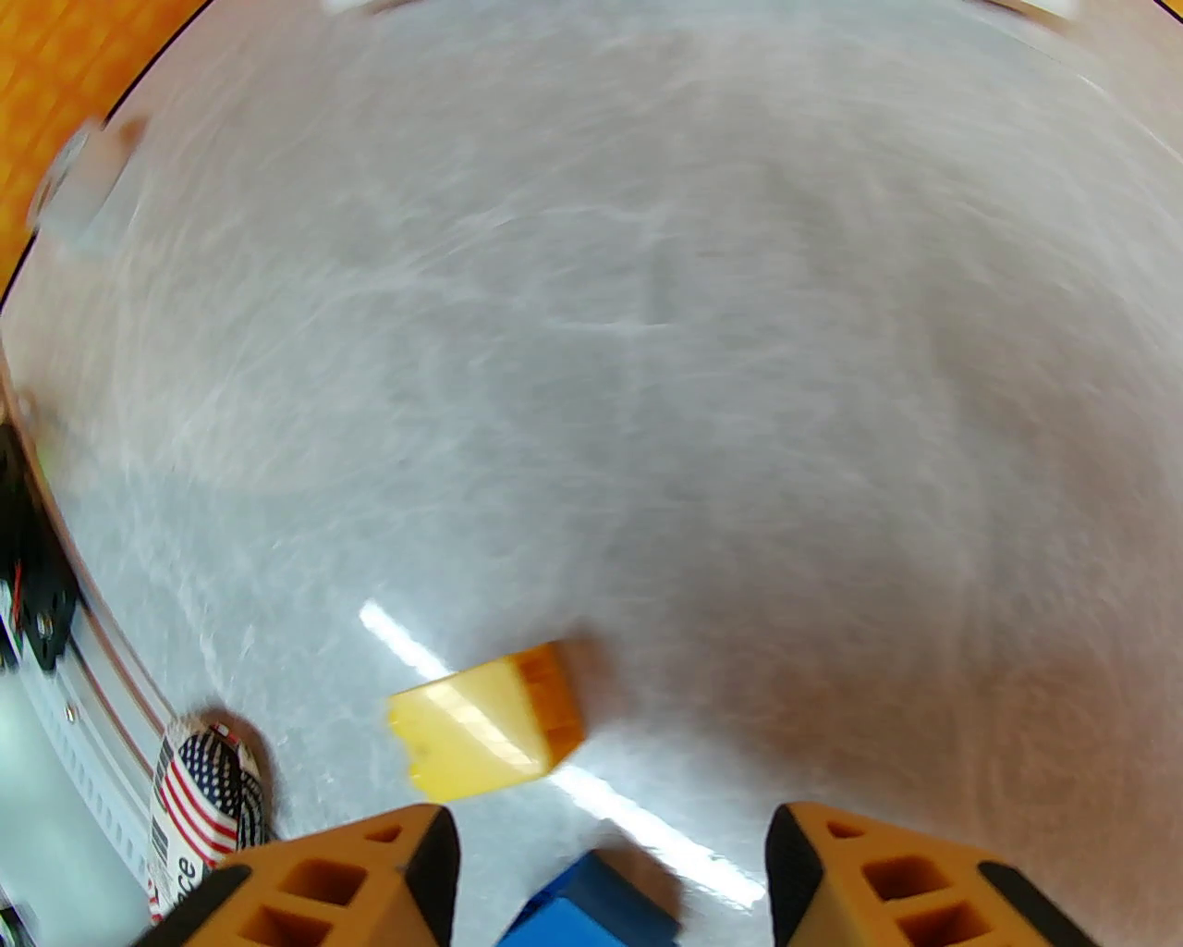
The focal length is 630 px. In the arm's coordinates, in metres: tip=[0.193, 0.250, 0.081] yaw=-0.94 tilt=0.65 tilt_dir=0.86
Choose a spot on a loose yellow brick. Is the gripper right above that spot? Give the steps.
Loose yellow brick: pixel (486, 728)
Where the gripper would land: (655, 721)
Error right in the picture ≈ -0.039 m
Error up in the picture ≈ 0.003 m
Picture right, in the arm's axes = (cos(yaw), sin(yaw)) = (cos(-0.94), sin(-0.94)) = (0.590, -0.808)
Picture up, in the arm's axes = (-sin(yaw), cos(yaw)) = (0.808, 0.590)
Move = error right * picture right + error up * picture up = -0.039 * (0.590, -0.808) + 0.003 * (0.808, 0.590) = (-0.021, 0.033) m
Target = tip + move = (0.193, 0.250) + (-0.021, 0.033) = (0.172, 0.283) m
Length of the move = sqrt((-0.021)^2 + 0.033^2) = 0.039 m
Lined up (within 0.02 m)? 0.039 >= 0.02, so no
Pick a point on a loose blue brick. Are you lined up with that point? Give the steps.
Loose blue brick: pixel (593, 901)
Where the gripper would land: (655, 721)
Error right in the picture ≈ -0.014 m
Error up in the picture ≈ -0.050 m
Picture right, in the arm's axes = (cos(yaw), sin(yaw)) = (cos(-0.94), sin(-0.94)) = (0.590, -0.808)
Picture up, in the arm's axes = (-sin(yaw), cos(yaw)) = (0.808, 0.590)
Move = error right * picture right + error up * picture up = -0.014 * (0.590, -0.808) + (-0.050) * (0.808, 0.590) = (-0.049, -0.018) m
Target = tip + move = (0.193, 0.250) + (-0.049, -0.018) = (0.144, 0.232) m
Length of the move = sqrt((-0.049)^2 + (-0.018)^2) = 0.052 m
Lined up (within 0.02 m)? 0.052 >= 0.02, so no
